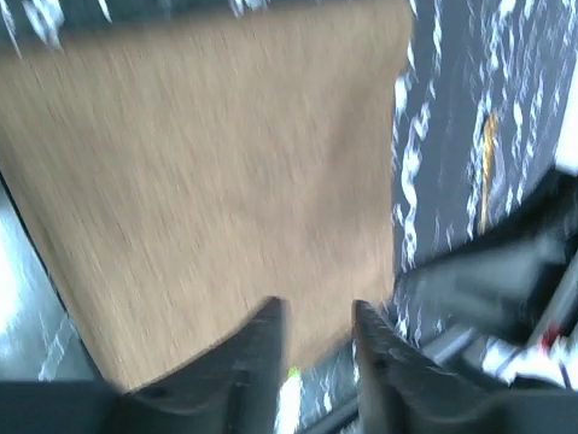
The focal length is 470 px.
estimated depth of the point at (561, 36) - 55.6 centimetres.
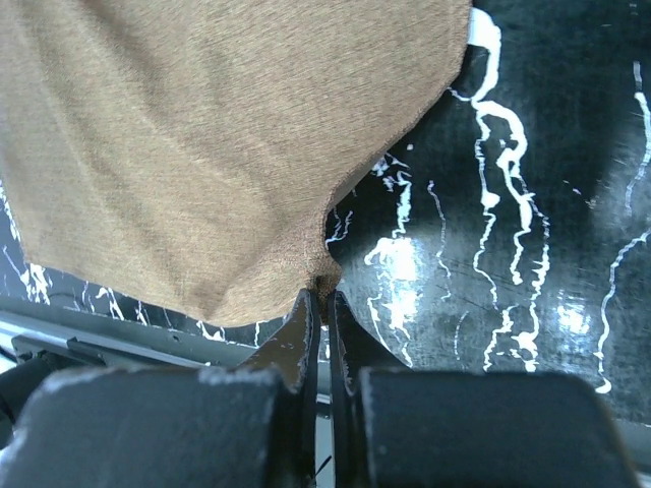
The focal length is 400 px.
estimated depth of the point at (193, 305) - 30.2 centimetres.
